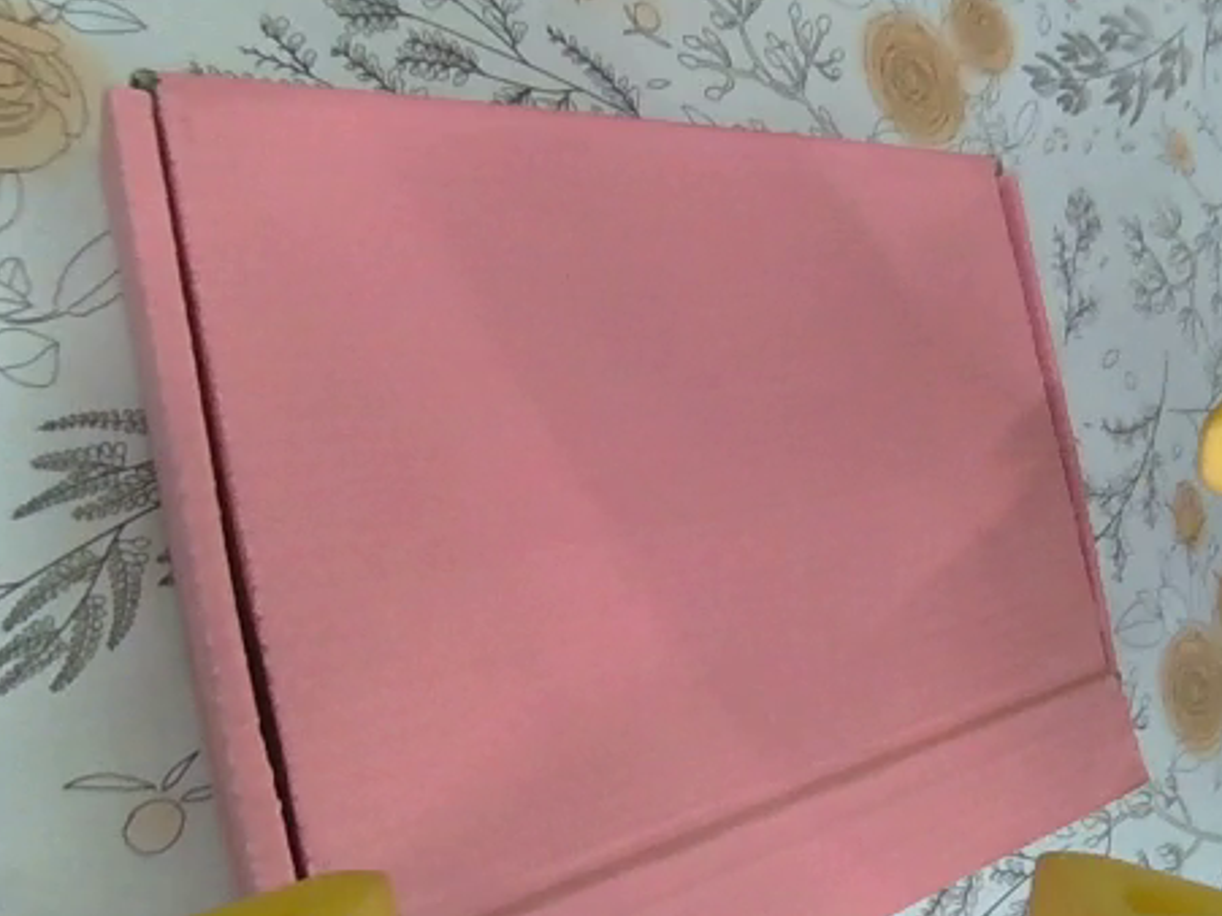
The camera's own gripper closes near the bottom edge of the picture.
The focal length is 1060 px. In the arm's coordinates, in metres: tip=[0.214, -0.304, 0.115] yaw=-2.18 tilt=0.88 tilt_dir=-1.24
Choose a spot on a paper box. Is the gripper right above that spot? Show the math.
Paper box: at (619, 483)
Going straight down, the gripper lands at: (414, 857)
Offset right in the picture ≈ 0.034 m
Offset up in the picture ≈ 0.060 m
Picture right, in the arm's axes = (cos(yaw), sin(yaw)) = (cos(-2.18), sin(-2.18)) = (-0.572, -0.820)
Picture up, in the arm's axes = (-sin(yaw), cos(yaw)) = (0.820, -0.572)
Move = offset right · picture right + offset up · picture up = 0.034 · (-0.572, -0.820) + 0.060 · (0.820, -0.572) = (0.030, -0.062) m
Target = tip + move = (0.214, -0.304) + (0.030, -0.062) = (0.244, -0.366) m
Length of the move = √(0.030² + (-0.062)²) = 0.069 m
Lined up (within 0.02 m)? 0.069 ≥ 0.02, so no
